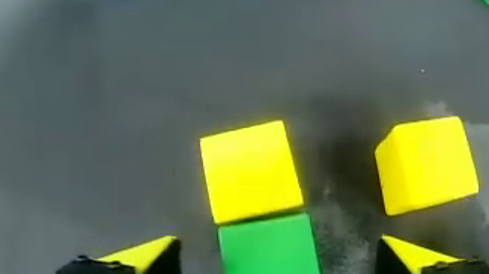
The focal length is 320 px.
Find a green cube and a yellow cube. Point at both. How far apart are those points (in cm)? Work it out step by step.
Green cube: pixel (271, 267), depth: about 9.1 cm
Yellow cube: pixel (247, 163), depth: about 10.3 cm
Gap in the image plane: about 3.2 cm
Depth gap = 10.3 - 9.1 = 1.2 cm
Total distance = sqrt(gap in the image plane^2 + depth gap^2) = sqrt(3.2^2 + 1.2^2) = 3.4 cm
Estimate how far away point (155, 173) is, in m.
0.130
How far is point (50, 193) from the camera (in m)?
0.125
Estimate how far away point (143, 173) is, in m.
0.130
